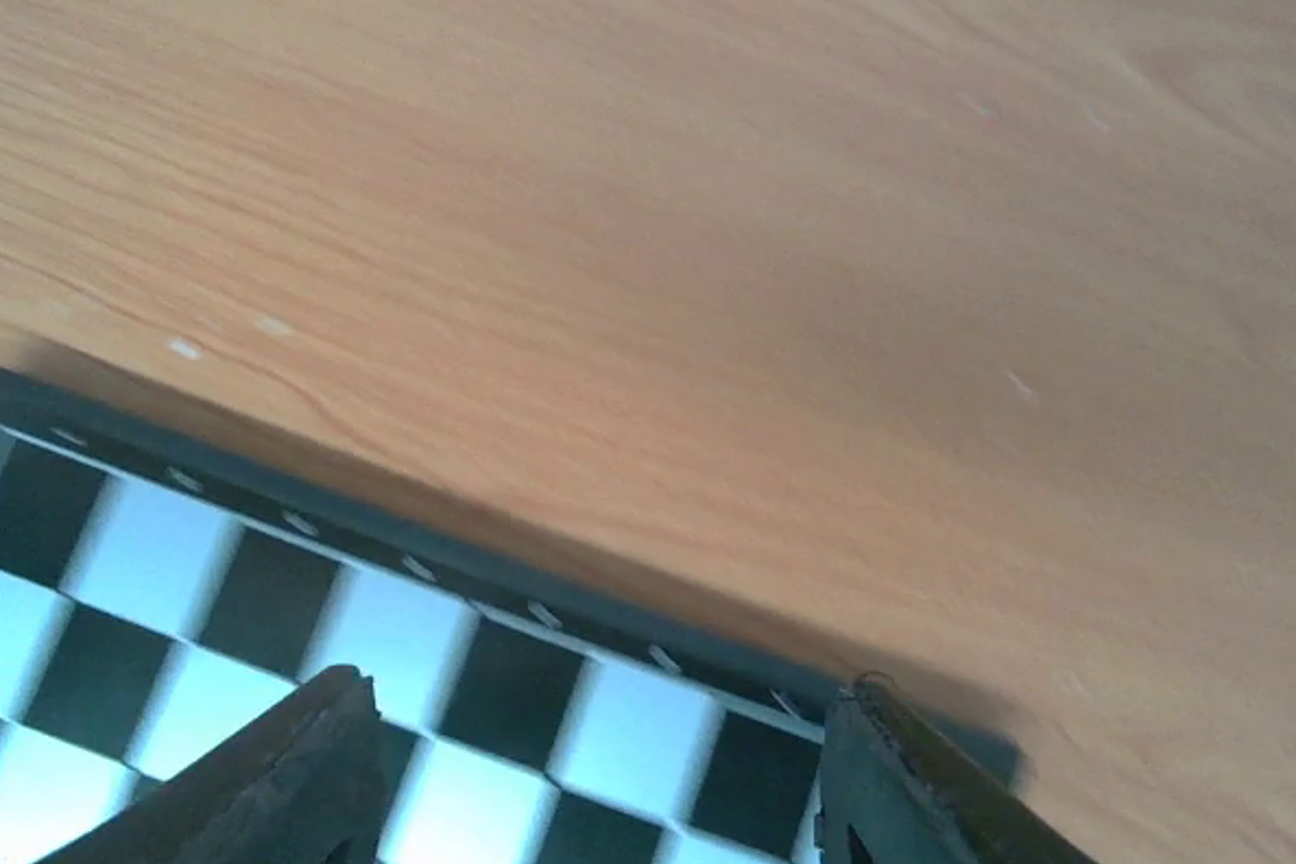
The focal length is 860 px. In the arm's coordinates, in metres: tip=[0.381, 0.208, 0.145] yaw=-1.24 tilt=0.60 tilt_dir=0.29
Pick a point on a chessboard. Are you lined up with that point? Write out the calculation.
Chessboard: at (121, 585)
Spot straight below the gripper: (595, 629)
Offset right in the image ≈ -0.117 m
Offset up in the image ≈ 0.010 m
Image right, in the arm's axes = (cos(yaw), sin(yaw)) = (cos(-1.24), sin(-1.24)) = (0.325, -0.946)
Image up, in the arm's axes = (-sin(yaw), cos(yaw)) = (0.946, 0.325)
Move = offset right × image right + offset up × image up = -0.117 × (0.325, -0.946) + 0.010 × (0.946, 0.325) = (-0.029, 0.114) m
Target = tip + move = (0.381, 0.208) + (-0.029, 0.114) = (0.352, 0.322) m
Length of the move = √((-0.029)² + 0.114²) = 0.118 m
Lined up (within 0.02 m)? 0.118 ≥ 0.02, so no
